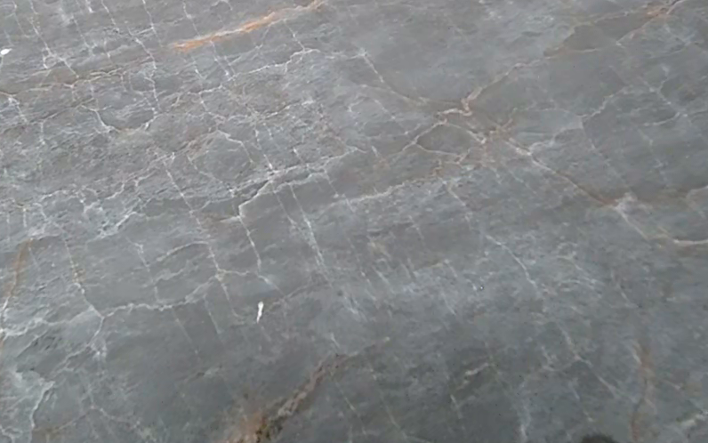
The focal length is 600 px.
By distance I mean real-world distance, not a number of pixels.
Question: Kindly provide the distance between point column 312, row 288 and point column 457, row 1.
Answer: 17.2 cm

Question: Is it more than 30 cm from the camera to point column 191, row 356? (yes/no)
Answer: no

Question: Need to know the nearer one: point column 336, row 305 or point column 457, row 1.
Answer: point column 336, row 305

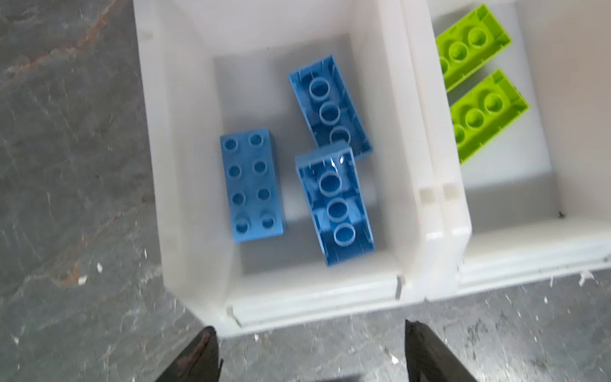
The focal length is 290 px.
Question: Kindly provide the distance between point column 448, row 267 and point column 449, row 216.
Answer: 3.3 cm

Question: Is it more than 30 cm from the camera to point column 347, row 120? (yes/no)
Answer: no

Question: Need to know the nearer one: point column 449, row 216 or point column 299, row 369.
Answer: point column 449, row 216

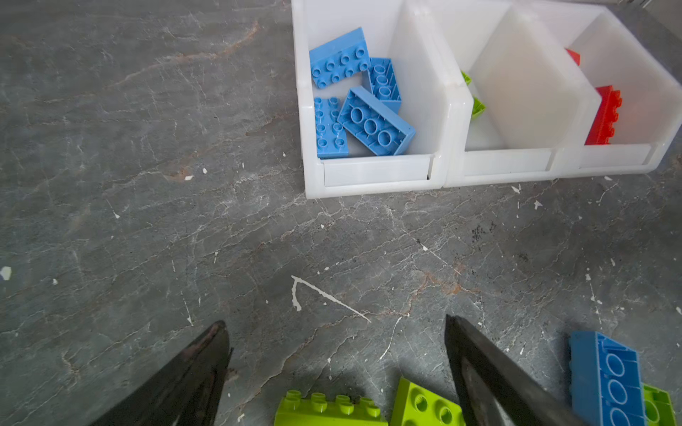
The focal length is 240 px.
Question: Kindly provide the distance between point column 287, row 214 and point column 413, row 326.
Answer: 13.4 cm

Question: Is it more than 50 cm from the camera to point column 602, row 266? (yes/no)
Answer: no

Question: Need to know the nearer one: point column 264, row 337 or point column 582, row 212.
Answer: point column 264, row 337

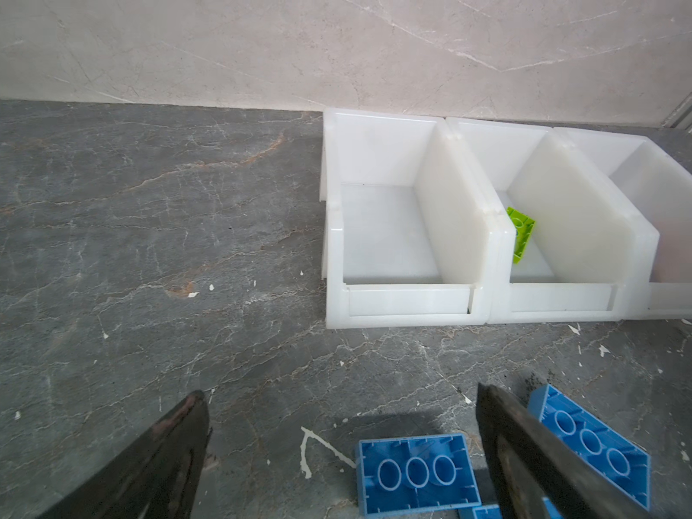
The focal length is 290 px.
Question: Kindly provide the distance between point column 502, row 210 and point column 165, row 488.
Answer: 22.8 cm

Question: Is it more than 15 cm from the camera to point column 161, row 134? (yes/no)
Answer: yes

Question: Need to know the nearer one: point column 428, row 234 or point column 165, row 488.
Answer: point column 165, row 488

